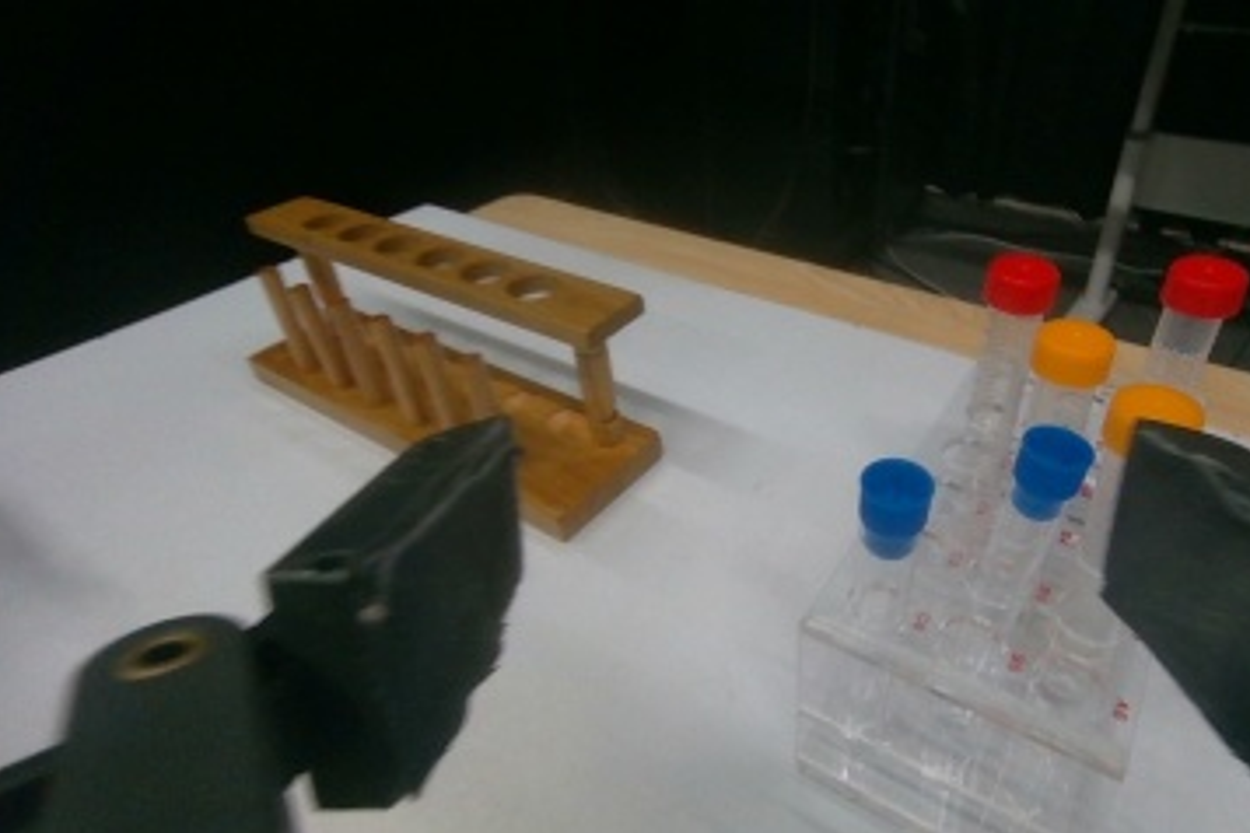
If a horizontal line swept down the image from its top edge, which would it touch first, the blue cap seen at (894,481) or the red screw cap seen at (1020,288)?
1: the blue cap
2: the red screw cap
2
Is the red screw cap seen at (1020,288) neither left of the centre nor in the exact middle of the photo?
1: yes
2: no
1
